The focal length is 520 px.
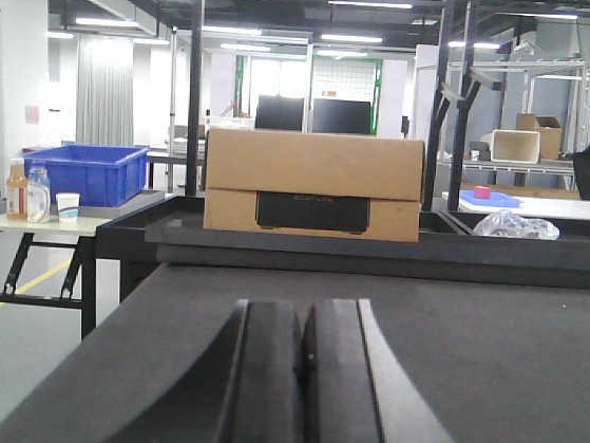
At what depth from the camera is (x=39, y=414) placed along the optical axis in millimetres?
588

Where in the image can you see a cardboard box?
(313, 182)

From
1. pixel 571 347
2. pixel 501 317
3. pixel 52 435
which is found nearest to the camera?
pixel 52 435

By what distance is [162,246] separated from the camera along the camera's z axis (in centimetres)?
115.5

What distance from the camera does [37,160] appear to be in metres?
1.701

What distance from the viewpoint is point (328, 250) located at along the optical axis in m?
1.150

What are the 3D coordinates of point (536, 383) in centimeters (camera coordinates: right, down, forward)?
(31.5, 21.0, 70.2)

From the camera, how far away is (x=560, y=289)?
1.095m

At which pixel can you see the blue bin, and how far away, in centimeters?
(86, 173), 171.4 centimeters

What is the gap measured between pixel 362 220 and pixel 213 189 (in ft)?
1.078

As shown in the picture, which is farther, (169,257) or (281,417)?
(169,257)

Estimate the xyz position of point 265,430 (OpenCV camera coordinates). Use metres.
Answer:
(-0.004, 0.029, 0.075)

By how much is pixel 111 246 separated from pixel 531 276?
95.2cm

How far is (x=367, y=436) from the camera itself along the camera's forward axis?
75 mm

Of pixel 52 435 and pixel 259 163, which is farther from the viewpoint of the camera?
pixel 259 163

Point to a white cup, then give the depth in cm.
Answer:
[68,204], 164.2 cm

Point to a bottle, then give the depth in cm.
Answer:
(17, 191), 164.0 cm

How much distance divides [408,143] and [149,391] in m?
0.696

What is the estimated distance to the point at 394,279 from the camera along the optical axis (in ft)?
3.681

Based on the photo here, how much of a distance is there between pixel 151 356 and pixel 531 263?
78.5 cm

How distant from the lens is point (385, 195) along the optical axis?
43.45 inches
